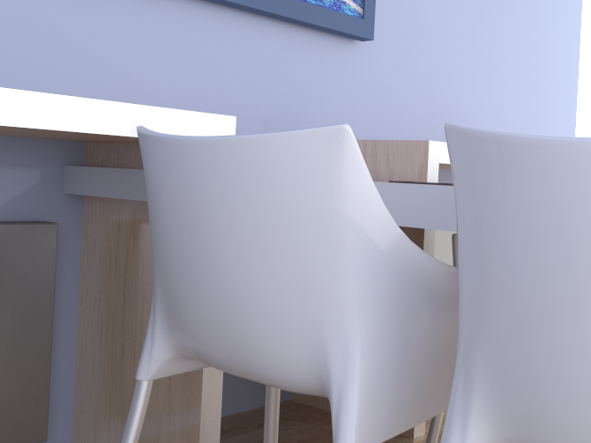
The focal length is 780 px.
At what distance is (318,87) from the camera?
255cm

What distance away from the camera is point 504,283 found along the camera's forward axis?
0.85 m

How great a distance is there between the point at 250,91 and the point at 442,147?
23.0 inches

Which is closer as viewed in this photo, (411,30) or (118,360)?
(118,360)

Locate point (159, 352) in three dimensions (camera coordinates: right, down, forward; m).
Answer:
(-0.23, 0.22, 1.31)

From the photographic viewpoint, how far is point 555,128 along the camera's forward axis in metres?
3.96

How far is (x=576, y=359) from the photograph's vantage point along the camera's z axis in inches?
31.5

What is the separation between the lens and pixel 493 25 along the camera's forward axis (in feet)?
11.2

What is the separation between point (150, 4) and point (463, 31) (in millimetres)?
1636

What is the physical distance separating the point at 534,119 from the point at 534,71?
0.23 m

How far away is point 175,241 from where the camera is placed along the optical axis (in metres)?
1.18

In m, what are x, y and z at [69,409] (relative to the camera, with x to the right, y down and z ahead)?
(-0.56, 0.46, 1.92)

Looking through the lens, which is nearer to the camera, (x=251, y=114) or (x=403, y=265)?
(x=403, y=265)

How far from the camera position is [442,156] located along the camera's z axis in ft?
7.45

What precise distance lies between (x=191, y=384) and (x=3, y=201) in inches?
23.4

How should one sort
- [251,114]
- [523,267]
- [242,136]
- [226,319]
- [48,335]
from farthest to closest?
[251,114], [48,335], [226,319], [242,136], [523,267]

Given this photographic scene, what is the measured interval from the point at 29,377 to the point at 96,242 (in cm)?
34

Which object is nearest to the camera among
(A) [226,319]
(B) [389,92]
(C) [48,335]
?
(A) [226,319]

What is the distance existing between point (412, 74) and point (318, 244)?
80.7 inches

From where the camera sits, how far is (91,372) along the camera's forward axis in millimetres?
1878

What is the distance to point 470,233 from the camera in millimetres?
892

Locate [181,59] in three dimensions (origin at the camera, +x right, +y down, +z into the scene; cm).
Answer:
(-31, -44, 210)

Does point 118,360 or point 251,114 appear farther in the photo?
point 251,114
